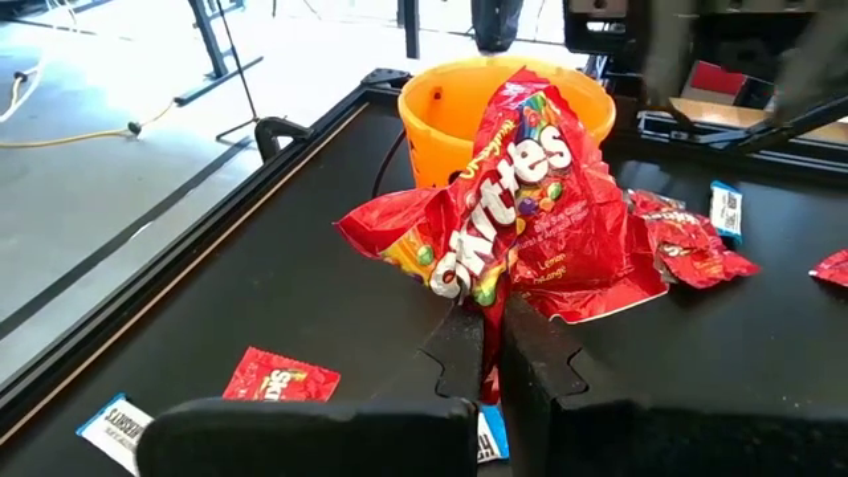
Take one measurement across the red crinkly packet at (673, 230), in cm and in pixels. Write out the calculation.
Actual span ≈ 12.3 cm
Endpoints: (632, 191), (726, 280)
Span in the image = √((726 − 632)² + (280 − 191)²) = 129 px
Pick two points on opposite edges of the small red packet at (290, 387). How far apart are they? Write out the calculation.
Actual span ≈ 7.2 cm
Endpoints: (235, 371), (328, 399)
Span in the image = √((328 − 235)² + (399 − 371)²) = 97 px
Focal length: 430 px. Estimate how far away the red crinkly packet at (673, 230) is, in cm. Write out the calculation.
Depth = focal length × actual span / span in the image = 430 × 12.3 / 129 = 41.0 cm
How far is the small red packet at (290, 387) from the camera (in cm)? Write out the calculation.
Depth = focal length × actual span / span in the image = 430 × 7.2 / 97 = 31.9 cm
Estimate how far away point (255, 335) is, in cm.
35.4
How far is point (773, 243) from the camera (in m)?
0.419
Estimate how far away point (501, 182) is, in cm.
9.7
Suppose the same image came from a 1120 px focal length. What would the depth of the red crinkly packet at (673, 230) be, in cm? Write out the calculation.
Depth = focal length × actual span / span in the image = 1120 × 12.3 / 129 = 106.8 cm
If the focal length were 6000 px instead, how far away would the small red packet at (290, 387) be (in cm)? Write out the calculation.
Depth = focal length × actual span / span in the image = 6000 × 7.2 / 97 = 445.4 cm
